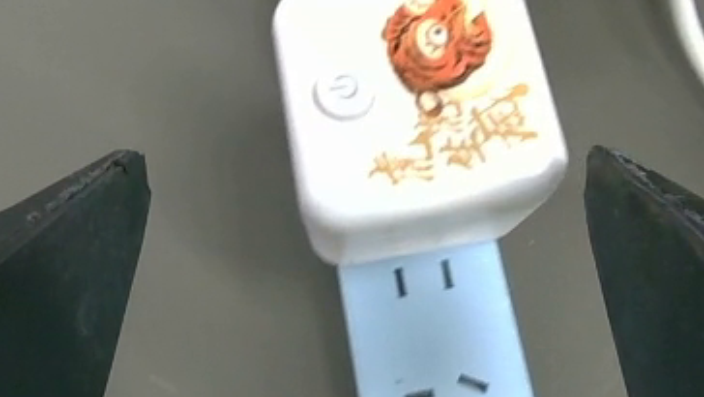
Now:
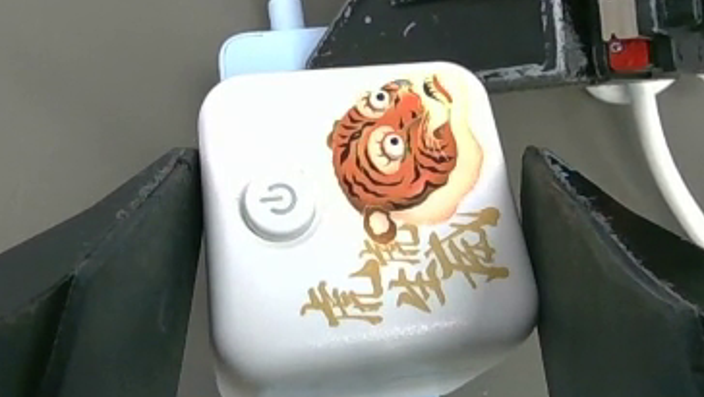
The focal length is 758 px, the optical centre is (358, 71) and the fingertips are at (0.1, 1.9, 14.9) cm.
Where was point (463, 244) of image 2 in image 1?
[499, 114]
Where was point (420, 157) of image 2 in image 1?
[461, 44]
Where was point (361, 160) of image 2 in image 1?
[410, 50]
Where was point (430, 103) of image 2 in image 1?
out of view
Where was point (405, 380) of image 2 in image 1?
[462, 226]
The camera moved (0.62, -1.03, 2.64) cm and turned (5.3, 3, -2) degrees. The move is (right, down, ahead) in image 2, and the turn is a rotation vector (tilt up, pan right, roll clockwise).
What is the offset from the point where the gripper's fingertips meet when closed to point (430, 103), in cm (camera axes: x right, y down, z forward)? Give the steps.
Match in image 1: out of view, so can't triangulate
Estimated depth ≈ 14.2 cm
Right of the camera = (x - centre x) * depth / focal length = (430 - 358) * 14.2 / 758 = 1.3 cm
Down from the camera = (y - centre y) * depth / focal length = (103 - 71) * 14.2 / 758 = 0.6 cm
From the fingertips = (right, down, depth) - fingertips = (1.3, 0.6, 14.2) - (0.1, 1.9, 14.9) = (1.2, -1.3, -0.7) cm
If I closed now, would that point be between the fingertips? maybe
